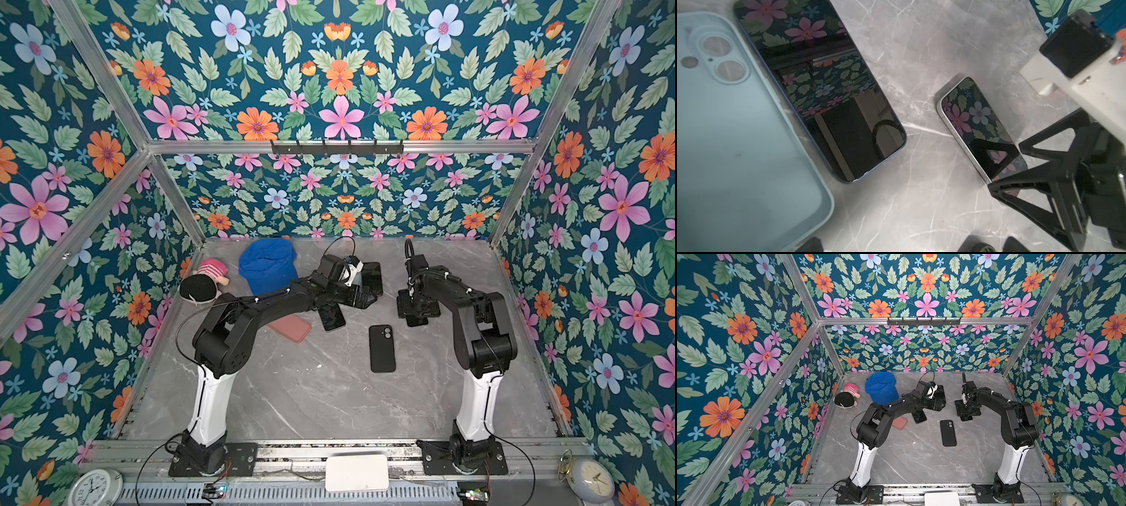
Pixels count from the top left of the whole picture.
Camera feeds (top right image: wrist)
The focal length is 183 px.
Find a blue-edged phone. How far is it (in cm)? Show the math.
Pixel: (820, 85)
Opposite edges: (786, 97), (859, 51)
Apparent span = √((859 − 786)² + (97 − 51)²) = 86 px
Physical span ≈ 7.2 cm
Distance = focal length × physical span ÷ apparent span = 183 × 7.2 ÷ 86 = 15.3 cm
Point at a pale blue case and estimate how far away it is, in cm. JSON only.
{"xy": [732, 152], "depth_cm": 11.8}
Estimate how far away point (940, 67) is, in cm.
22.5
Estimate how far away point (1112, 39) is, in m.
0.10
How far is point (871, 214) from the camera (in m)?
0.15
